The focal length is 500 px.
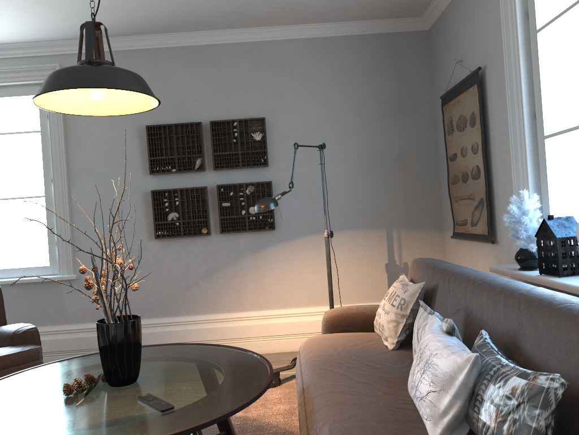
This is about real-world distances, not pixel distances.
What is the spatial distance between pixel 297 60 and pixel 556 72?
2275mm

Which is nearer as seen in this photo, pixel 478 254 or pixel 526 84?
pixel 526 84

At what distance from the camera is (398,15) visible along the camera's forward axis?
416 centimetres

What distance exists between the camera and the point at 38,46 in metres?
4.21

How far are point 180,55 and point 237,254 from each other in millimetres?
1760

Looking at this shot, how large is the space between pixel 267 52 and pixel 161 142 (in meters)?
1.18

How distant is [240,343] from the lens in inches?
167

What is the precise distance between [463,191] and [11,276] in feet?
12.4

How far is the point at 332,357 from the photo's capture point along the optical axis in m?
2.45

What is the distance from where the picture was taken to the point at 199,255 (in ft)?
14.0

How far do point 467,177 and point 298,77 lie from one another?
1660 mm

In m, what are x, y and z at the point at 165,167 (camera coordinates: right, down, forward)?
(-1.04, -0.39, 4.22)

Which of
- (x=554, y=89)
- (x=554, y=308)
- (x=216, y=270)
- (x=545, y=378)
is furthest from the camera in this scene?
(x=216, y=270)

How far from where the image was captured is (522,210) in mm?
2594

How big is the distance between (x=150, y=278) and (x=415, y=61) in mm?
2927

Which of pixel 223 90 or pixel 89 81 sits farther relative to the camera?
pixel 223 90

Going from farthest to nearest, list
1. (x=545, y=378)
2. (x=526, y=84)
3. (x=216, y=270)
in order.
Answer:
1. (x=216, y=270)
2. (x=526, y=84)
3. (x=545, y=378)

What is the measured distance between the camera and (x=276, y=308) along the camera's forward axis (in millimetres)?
4276

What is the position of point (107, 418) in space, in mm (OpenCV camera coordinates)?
(-628, 703, 1726)

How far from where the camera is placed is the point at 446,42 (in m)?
3.91

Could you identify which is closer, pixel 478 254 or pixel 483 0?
pixel 483 0

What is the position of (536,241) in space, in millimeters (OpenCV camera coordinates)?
(1181, 131, 2400)

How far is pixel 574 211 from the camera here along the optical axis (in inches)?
95.4
